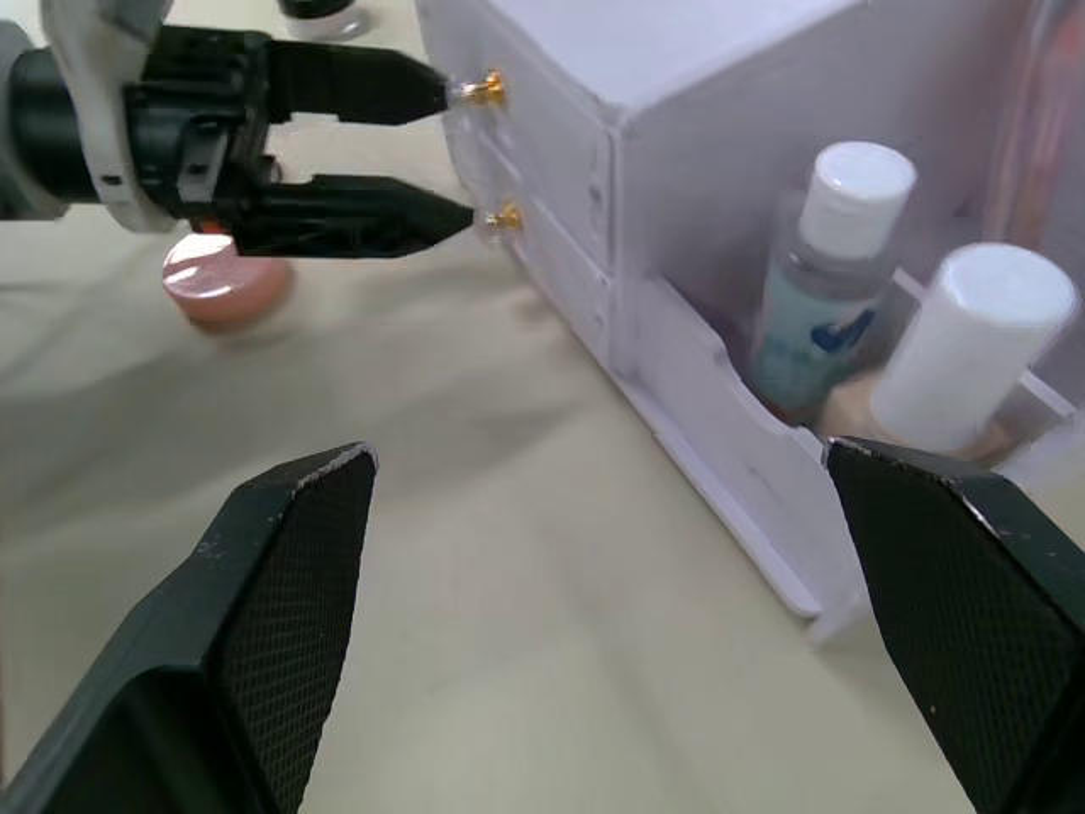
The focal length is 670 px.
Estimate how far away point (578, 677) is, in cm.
20.0
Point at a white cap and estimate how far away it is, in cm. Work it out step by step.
Location: (865, 182)
Edges: (837, 258), (875, 144)
Size in pixels = sqrt((875 - 837)**2 + (258 - 144)**2) = 120 px
Real size ~ 2.7 cm
Depth = focal length * real size / size in pixels = 670 * 2.7 / 120 = 15.1 cm
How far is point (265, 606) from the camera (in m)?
0.063
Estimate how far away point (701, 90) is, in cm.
16.6
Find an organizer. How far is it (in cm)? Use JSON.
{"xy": [646, 131], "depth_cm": 16.8}
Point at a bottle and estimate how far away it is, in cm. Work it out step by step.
Location: (831, 267)
Edges: (770, 267), (882, 294)
Size in pixels = sqrt((882 - 770)**2 + (294 - 267)**2) = 115 px
Real size ~ 2.9 cm
Depth = focal length * real size / size in pixels = 670 * 2.9 / 115 = 16.9 cm
